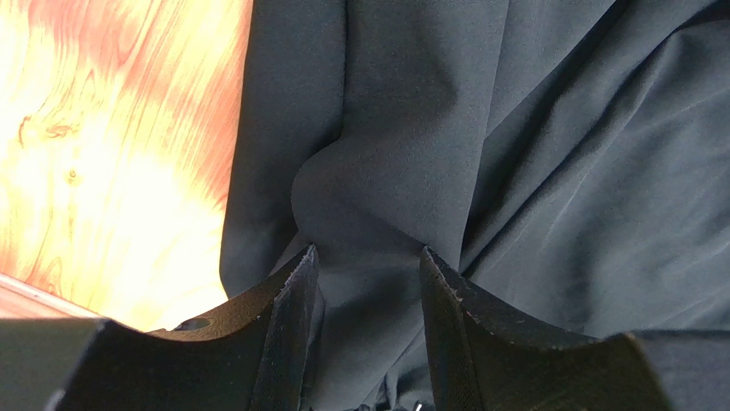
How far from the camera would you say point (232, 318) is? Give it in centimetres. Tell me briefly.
It's about 7.8 cm away.
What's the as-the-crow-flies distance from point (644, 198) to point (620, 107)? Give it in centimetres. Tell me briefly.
Straight line: 5.3 cm.
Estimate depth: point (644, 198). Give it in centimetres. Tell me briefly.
About 17.1 cm.
